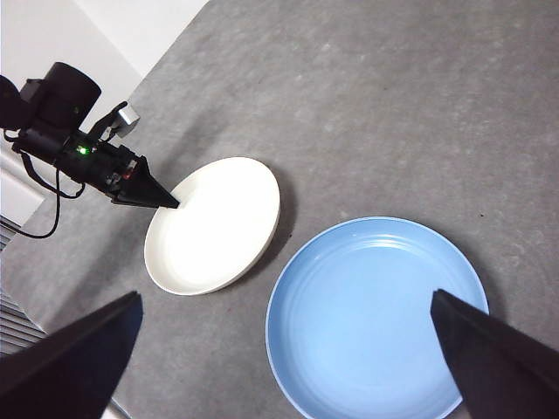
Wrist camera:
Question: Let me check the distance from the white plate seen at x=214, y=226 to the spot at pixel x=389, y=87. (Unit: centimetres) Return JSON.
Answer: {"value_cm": 29.8}

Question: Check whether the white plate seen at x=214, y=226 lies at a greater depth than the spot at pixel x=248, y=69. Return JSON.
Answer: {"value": false}

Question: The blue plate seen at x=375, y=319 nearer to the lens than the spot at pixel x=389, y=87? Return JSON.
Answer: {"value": true}

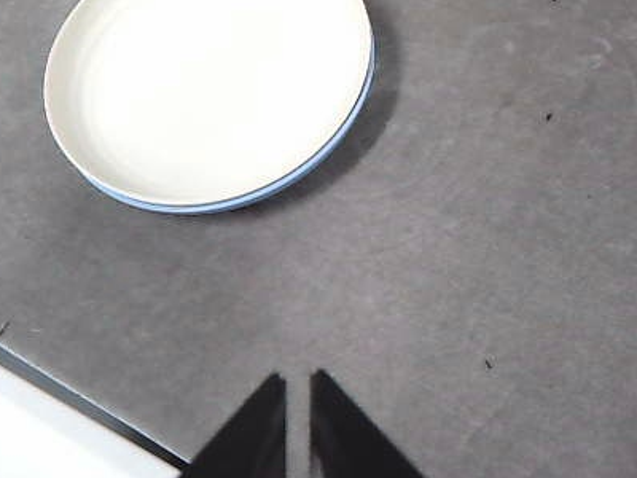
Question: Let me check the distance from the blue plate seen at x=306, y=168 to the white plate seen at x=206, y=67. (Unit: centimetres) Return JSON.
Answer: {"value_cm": 11.5}

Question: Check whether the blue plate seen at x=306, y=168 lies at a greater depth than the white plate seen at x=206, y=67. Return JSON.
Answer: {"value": false}

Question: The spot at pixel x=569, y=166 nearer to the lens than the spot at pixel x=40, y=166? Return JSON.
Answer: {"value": true}

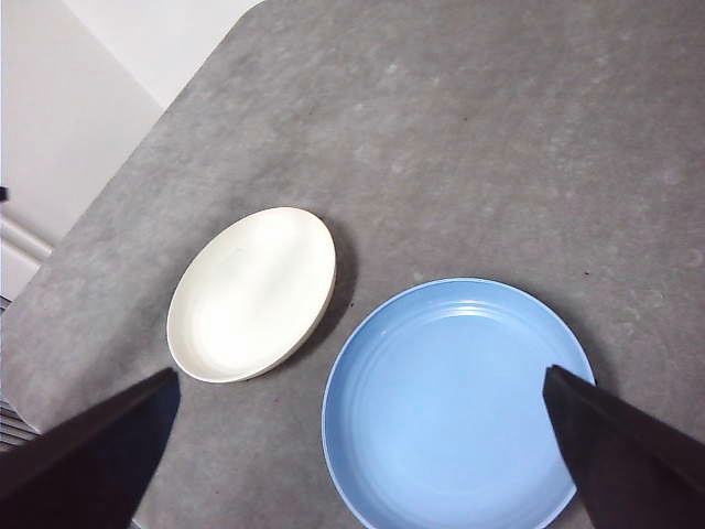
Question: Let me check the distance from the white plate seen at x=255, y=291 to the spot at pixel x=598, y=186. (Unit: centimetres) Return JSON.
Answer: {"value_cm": 34.5}

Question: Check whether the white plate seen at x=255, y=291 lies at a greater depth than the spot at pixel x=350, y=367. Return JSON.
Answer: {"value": true}

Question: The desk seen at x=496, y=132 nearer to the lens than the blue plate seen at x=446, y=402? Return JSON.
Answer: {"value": false}

